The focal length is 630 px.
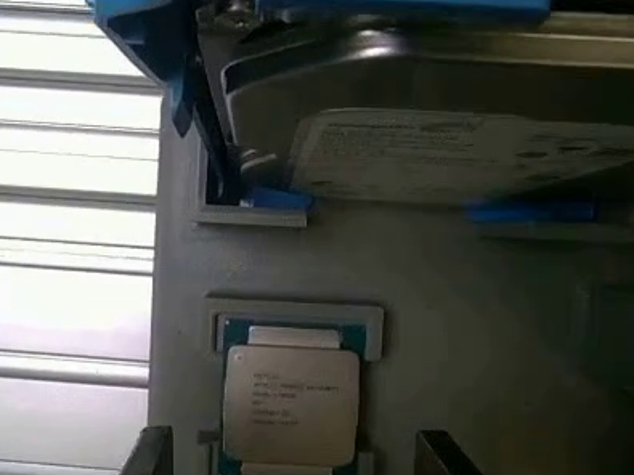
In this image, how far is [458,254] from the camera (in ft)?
0.705

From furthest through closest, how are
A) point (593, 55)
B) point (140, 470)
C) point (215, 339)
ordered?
point (215, 339) > point (140, 470) > point (593, 55)

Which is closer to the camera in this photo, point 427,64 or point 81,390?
point 427,64

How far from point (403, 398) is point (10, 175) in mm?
154

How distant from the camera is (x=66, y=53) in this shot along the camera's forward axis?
0.209 m

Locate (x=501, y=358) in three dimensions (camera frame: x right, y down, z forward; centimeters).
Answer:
(6.1, 4.1, 21.7)

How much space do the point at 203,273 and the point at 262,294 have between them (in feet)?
0.068

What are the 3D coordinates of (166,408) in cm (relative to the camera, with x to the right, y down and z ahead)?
(-5.1, 5.7, 20.6)

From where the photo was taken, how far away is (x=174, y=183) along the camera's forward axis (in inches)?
8.16

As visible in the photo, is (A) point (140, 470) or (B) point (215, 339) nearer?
(A) point (140, 470)

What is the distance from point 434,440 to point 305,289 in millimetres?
81

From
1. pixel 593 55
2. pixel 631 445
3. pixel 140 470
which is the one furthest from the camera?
pixel 631 445

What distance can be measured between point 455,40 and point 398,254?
0.149 m

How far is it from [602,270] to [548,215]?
39 mm

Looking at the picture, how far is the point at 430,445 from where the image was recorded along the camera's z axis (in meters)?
0.136

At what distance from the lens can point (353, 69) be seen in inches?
2.83

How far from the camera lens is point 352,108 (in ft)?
0.294

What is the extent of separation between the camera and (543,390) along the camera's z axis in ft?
0.715

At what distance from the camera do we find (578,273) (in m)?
0.218

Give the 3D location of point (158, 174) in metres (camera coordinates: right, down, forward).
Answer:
(-0.053, -0.021, 0.208)

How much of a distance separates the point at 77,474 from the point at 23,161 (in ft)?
0.366

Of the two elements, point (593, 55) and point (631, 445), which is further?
point (631, 445)

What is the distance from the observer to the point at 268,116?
0.309 feet
